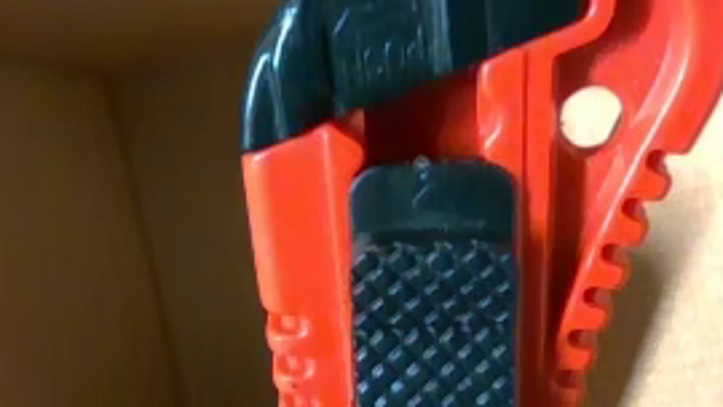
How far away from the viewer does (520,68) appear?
0.067 metres

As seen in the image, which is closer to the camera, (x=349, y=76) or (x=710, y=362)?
(x=349, y=76)

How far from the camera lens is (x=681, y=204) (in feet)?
0.549

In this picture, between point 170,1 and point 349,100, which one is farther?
point 170,1

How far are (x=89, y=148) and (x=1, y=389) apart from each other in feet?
0.196

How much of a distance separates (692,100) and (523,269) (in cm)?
1.9

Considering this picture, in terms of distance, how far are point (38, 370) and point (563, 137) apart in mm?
121

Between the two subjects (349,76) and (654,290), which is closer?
(349,76)

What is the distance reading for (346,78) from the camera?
6.8 centimetres

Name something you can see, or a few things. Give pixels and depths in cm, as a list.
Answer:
- orange utility knife (440, 226): 6.7 cm

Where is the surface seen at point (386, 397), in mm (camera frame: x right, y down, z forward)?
(2, 16, 70)

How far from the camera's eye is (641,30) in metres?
0.069

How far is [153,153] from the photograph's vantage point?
0.200m

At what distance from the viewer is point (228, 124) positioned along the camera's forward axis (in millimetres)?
194

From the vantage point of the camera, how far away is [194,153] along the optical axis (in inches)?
7.76

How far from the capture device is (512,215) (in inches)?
2.63

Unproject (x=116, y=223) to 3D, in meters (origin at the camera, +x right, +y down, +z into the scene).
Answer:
(-0.053, 0.005, 0.193)

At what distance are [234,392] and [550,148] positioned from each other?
14.4 cm
